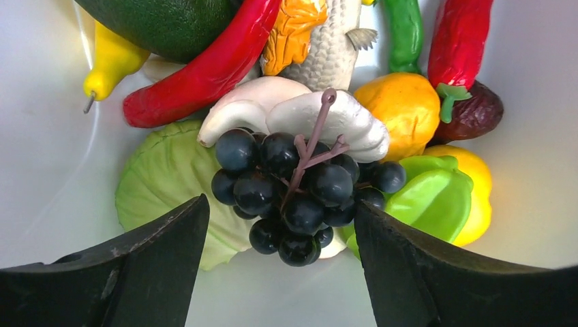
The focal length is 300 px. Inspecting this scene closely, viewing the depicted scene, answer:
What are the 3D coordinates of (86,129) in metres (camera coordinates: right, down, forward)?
(-0.114, -0.021, 0.168)

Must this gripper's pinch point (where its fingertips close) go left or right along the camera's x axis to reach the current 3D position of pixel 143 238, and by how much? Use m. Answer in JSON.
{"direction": "left", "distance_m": 0.042}

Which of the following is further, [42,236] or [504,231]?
[504,231]

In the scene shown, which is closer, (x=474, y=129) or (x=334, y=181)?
(x=334, y=181)

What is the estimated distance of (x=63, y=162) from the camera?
0.496 ft

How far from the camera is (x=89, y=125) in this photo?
0.17 m

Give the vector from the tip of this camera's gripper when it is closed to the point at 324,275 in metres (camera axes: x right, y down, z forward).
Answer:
(0.031, 0.060, 0.064)

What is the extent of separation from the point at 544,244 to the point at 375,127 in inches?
5.46

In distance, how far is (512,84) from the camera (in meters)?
0.19

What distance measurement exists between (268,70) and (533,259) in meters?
0.20

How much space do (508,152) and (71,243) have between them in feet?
0.90

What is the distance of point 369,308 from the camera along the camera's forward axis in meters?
0.19

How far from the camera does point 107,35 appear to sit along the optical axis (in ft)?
0.52

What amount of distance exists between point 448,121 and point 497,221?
8.9 cm

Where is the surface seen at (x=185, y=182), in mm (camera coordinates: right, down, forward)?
(-53, 9, 159)

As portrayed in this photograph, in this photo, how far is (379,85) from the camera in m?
0.18

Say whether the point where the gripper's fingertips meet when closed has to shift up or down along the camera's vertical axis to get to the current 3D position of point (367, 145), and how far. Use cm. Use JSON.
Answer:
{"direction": "up", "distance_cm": 2.9}

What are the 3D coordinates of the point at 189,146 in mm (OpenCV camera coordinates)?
(-53, -11, 166)

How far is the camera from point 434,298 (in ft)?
0.22

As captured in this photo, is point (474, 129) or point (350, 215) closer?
point (350, 215)

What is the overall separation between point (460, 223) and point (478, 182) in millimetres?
57

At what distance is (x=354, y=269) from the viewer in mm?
216

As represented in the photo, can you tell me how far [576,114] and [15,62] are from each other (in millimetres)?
280

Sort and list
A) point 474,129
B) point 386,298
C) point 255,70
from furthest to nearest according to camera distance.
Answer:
point 474,129 → point 255,70 → point 386,298

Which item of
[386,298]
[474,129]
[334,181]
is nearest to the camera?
[386,298]

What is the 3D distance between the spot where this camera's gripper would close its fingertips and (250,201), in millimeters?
27

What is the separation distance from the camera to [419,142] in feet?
0.59
